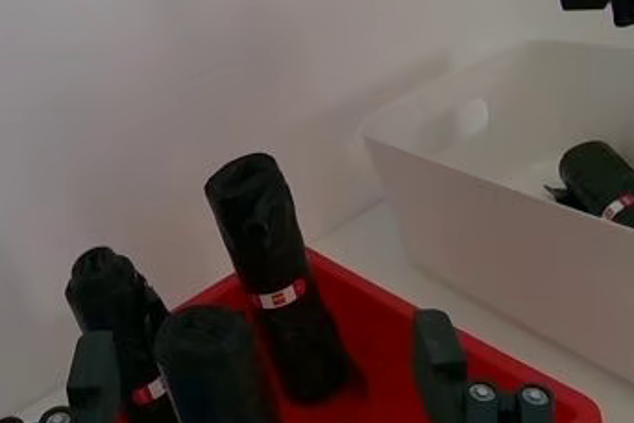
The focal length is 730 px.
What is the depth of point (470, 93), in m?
0.597
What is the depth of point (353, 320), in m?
0.451
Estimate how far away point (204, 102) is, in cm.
56.2
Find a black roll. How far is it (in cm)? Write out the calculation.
Location: (213, 366)
Edge pixels: (181, 420), (271, 390)
Apparent size = √((271 − 181)² + (420 − 390)²) = 95 px
Actual size ≈ 3.7 cm
Depth = focal length × actual size ÷ apparent size = 730 × 3.7 ÷ 95 = 28.4 cm
